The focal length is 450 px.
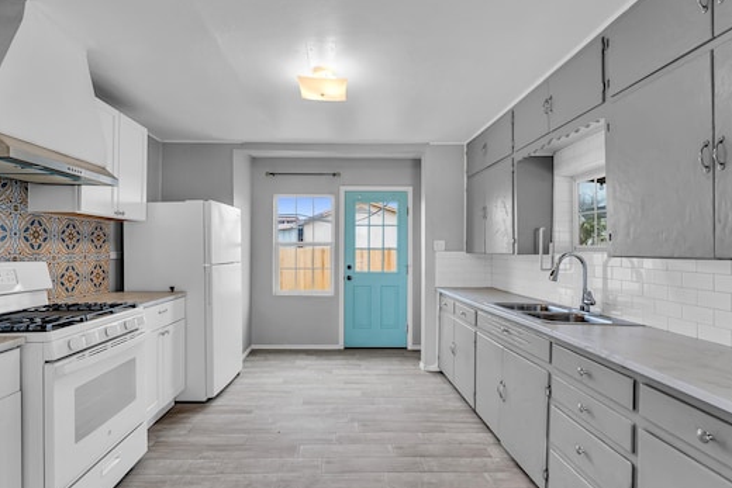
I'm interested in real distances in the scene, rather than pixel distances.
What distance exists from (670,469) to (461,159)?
145 inches

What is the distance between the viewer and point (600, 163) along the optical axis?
288 cm

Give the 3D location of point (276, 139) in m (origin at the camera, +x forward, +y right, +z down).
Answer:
(4.57, -0.92, -1.07)

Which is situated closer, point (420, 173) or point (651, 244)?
point (651, 244)

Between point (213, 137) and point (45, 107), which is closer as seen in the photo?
point (45, 107)

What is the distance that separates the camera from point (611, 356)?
1708 millimetres

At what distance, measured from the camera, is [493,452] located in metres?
2.84

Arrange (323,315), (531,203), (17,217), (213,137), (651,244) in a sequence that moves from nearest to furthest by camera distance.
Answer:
(651,244) < (17,217) < (531,203) < (213,137) < (323,315)

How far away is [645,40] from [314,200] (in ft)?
13.1

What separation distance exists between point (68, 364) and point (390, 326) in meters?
4.05

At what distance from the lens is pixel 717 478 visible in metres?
1.28

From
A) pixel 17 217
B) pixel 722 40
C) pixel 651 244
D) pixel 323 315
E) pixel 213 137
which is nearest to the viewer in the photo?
pixel 722 40

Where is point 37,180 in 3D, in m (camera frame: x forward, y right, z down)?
(2.51, -1.90, -0.37)

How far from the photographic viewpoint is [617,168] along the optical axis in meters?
2.13

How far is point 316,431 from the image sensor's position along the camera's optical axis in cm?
310

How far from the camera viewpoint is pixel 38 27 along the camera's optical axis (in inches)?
79.6

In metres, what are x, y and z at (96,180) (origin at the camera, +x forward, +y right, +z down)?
(2.49, -1.53, -0.36)

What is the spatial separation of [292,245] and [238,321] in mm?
1464

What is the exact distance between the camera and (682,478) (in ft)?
4.59

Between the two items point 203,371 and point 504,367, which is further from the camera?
point 203,371

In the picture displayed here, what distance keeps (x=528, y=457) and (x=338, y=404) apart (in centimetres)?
161

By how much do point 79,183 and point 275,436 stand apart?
2.03 m

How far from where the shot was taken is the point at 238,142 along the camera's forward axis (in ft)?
15.1
